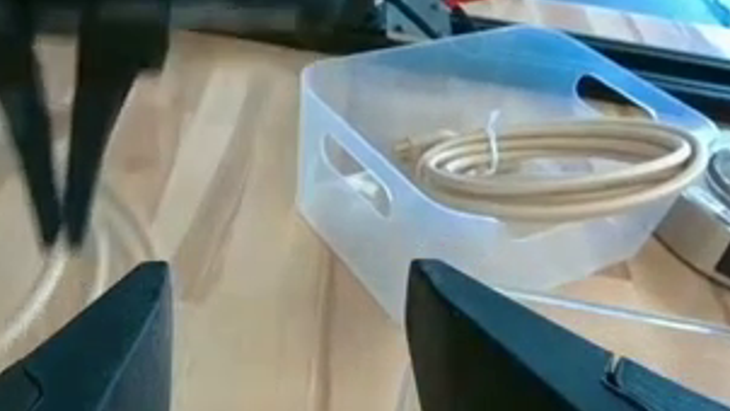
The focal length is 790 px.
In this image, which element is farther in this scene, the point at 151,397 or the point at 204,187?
the point at 204,187

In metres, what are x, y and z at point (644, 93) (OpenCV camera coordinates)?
(0.152, -0.063, 0.467)

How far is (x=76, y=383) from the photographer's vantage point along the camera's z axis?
2.69 inches

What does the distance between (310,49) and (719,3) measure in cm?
304.4

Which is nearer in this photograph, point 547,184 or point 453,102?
point 547,184

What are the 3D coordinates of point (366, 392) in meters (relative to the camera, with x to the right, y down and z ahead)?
(-0.001, 0.082, 0.358)

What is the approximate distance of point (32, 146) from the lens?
240mm

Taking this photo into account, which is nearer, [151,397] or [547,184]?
[151,397]

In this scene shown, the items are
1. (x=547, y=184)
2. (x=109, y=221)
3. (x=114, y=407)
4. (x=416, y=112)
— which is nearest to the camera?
(x=114, y=407)

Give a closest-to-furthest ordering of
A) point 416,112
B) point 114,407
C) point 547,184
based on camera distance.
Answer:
point 114,407, point 547,184, point 416,112

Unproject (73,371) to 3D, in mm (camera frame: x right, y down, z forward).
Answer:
(-27, 15, 70)

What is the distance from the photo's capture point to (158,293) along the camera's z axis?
92 mm

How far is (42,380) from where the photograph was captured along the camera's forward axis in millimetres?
68

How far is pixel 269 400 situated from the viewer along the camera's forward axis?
1.121 ft

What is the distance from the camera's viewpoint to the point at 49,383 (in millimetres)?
68

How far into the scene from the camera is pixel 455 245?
1.168ft

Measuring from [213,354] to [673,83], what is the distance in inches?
16.61

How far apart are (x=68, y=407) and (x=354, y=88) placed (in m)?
0.364

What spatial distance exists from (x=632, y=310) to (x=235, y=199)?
217mm

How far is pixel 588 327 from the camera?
1.387ft

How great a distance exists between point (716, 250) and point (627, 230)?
2.63 inches

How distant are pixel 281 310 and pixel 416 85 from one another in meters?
0.152

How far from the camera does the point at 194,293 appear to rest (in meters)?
0.380
